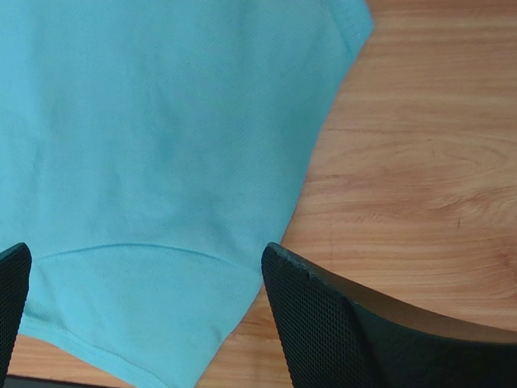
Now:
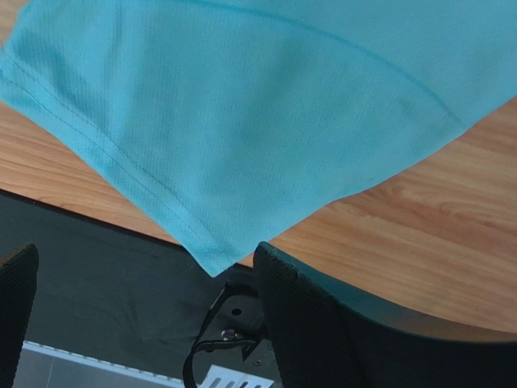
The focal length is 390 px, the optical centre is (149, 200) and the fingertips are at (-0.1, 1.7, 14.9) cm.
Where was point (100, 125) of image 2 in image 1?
[59, 325]
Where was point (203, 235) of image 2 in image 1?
[155, 381]
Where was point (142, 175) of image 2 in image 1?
[95, 349]
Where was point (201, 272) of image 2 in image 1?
out of view
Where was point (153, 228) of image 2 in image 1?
[121, 383]
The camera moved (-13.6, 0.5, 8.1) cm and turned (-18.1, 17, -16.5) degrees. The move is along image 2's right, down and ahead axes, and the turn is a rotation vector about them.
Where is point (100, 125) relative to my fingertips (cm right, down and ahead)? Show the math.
In image 1: (59, 325)
Lens distortion: small
Without the rotation = (59, 325) rotated by (18.1, -17, 16.5) degrees = (-87, 155)
Disparity in x = -87 − 100 = -187 px
Pixels from centre = -87 − 149 = -236 px
Depth = (focal length × move right − pixels from centre × move ahead) ÷ disparity = (390 × (-13.6) − (-236) × 8.1) ÷ (-187) = (-5304 − (-1911.6)) ÷ (-187) = -3392.4 ÷ (-187) = 18.1 cm
Right of the camera = (x − centre x) × depth ÷ focal length = (100 − 149) × 18.1 ÷ 390 = -2.3 cm
Down from the camera = (y − centre y) × depth ÷ focal length = (125 − 200) × 18.1 ÷ 390 = -3.5 cm
From the fingertips = (right, down, depth) − fingertips = (-2.3, -3.5, 18.1) − (-0.1, 1.7, 14.9) = (-2.2, -5.2, 3.2) cm
Between the fingers? no
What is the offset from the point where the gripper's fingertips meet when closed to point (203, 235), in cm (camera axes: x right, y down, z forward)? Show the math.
In image 1: (155, 381)
Lens distortion: small
Without the rotation = (155, 381) rotated by (18.1, -17, 16.5) degrees = (8, 231)
Disparity in x = 8 − 203 = -195 px
Pixels from centre = 8 − 149 = -141 px
Depth = (focal length × move right − pixels from centre × move ahead) ÷ disparity = (390 × (-13.6) − (-141) × 8.1) ÷ (-195) = (-5304 − (-1142.1)) ÷ (-195) = -4161.9 ÷ (-195) = 21.3 cm
Right of the camera = (x − centre x) × depth ÷ focal length = (203 − 149) × 21.3 ÷ 390 = 2.9 cm
Down from the camera = (y − centre y) × depth ÷ focal length = (235 − 200) × 21.3 ÷ 390 = 1.9 cm
From the fingertips = (right, down, depth) − fingertips = (2.9, 1.9, 21.3) − (-0.1, 1.7, 14.9) = (3.0, 0.2, 6.4) cm
Between the fingers? no
